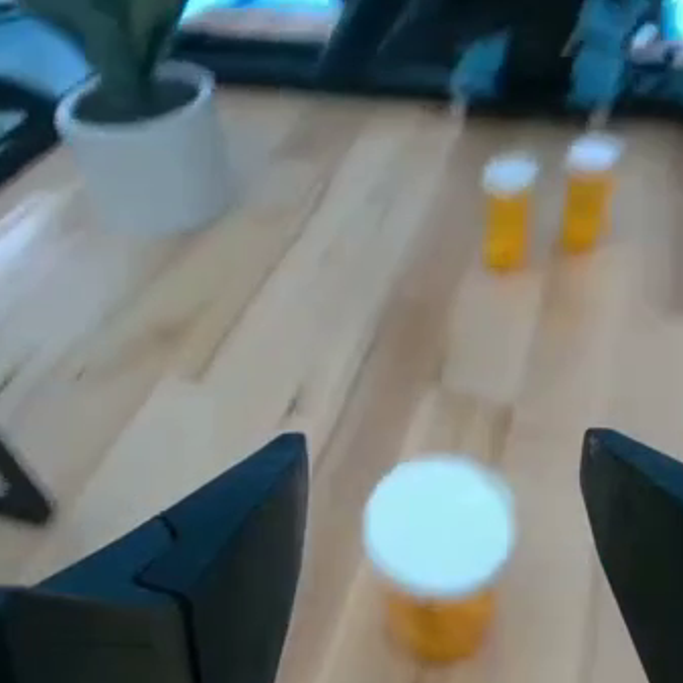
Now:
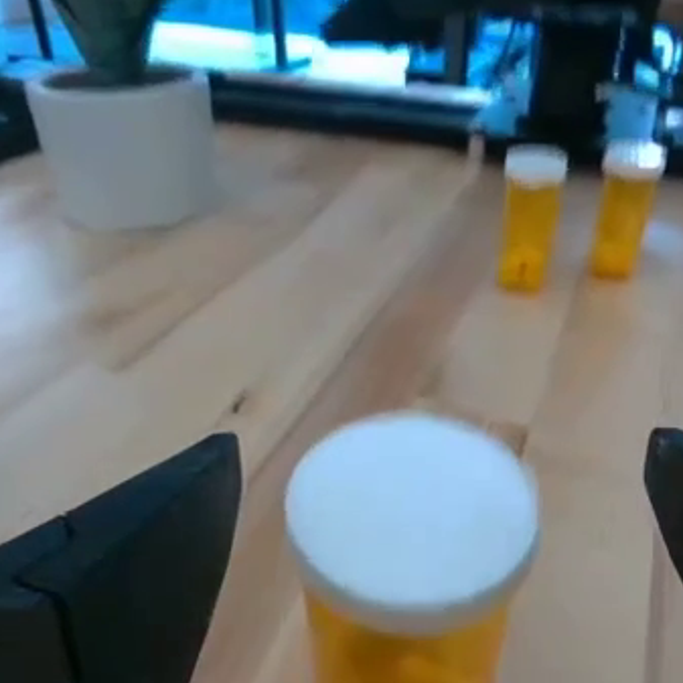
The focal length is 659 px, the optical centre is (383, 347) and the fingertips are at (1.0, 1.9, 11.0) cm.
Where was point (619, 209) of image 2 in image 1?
[583, 188]
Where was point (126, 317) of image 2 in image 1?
[187, 328]
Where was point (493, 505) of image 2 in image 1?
[482, 522]
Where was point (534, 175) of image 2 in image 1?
[507, 183]
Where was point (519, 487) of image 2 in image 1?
[499, 509]
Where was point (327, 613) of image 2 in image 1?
[389, 587]
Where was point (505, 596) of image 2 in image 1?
[493, 581]
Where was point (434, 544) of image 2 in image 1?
[450, 551]
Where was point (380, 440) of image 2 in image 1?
[413, 479]
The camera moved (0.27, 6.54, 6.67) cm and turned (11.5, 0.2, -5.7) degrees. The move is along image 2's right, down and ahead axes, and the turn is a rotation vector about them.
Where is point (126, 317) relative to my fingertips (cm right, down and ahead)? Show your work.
Match in image 1: (187, 328)
Lens distortion: small
Corrected for the turn = (187, 328) rotated by (-11.5, -0.2, 5.7) degrees = (178, 441)
Shift in y = 441 - 317 = 124 px
Pixels from centre = 441 - 347 = 94 px
Depth = (focal length · move down - pixels from centre · move ahead) / shift = (659 · 6.54 - 94 · 6.67) / 124 = (4309.86 - 626.98) / 124 = 3682.88 / 124 = 29.7 cm
Right of the camera = (x - centre x) · depth / focal length = (126 - 383) · 29.7 / 659 = -11.6 cm
Down from the camera = (y - centre y) · depth / focal length = (317 - 347) · 29.7 / 659 = -1.4 cm
Offset = (right, down, depth) - fingertips = (-11.6, -1.4, 29.7) - (1.0, 1.9, 11.0) = (-12.6, -3.3, 18.7) cm
Between the fingers? no
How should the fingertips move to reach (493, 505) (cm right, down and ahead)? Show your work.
Match in image 1: (482, 522)
Lens distortion: small
Corrected for the turn = (482, 522) rotated by (-11.5, -0.2, 5.7) degrees = (461, 683)
Shift in y = 683 - 505 = 178 px
Pixels from centre = 683 - 347 = 336 px
Depth = (focal length · move down - pixels from centre · move ahead) / shift = (659 · 6.54 - 336 · 6.67) / 178 = (4309.86 - 2241.12) / 178 = 2068.74 / 178 = 11.6 cm
Right of the camera = (x - centre x) · depth / focal length = (493 - 383) · 11.6 / 659 = 1.9 cm
Down from the camera = (y - centre y) · depth / focal length = (505 - 347) · 11.6 / 659 = 2.8 cm
Offset = (right, down, depth) - fingertips = (1.9, 2.8, 11.6) - (1.0, 1.9, 11.0) = (0.9, 0.9, 0.6) cm
Between the fingers? maybe
